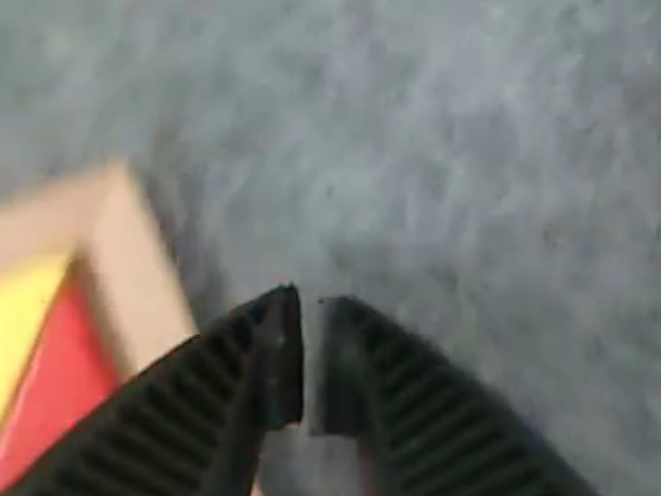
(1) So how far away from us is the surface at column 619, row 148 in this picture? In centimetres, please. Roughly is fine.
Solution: approximately 15 cm
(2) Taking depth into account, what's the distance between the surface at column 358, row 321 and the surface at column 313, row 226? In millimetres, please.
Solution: approximately 28 mm
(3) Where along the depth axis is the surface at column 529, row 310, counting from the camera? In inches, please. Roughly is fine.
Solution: approximately 6 in
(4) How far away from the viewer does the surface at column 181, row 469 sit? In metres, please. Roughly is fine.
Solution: approximately 0.10 m
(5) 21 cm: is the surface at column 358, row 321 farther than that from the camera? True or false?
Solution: false
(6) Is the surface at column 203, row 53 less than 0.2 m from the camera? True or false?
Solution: true
